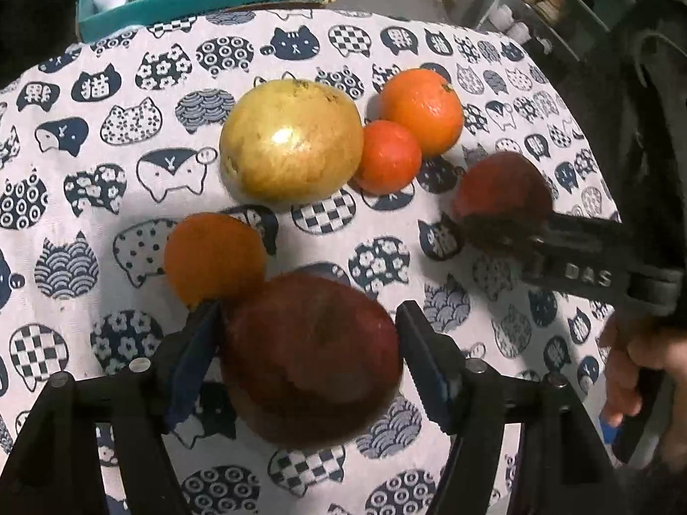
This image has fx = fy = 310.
<question>Which piece, right or left, would the mandarin seen at (418, 98) land in if the picture were sliced top to bottom at a point between the mandarin seen at (418, 98) and the yellow-green round fruit seen at (291, 139)?
(A) right
(B) left</question>
<answer>(A) right</answer>
<question>Copying the photo's arrangement of the yellow-green round fruit seen at (291, 139) and the mandarin seen at (418, 98) onto a shelf, which side would the mandarin seen at (418, 98) occupy, right or left?
(A) left
(B) right</question>
<answer>(B) right</answer>
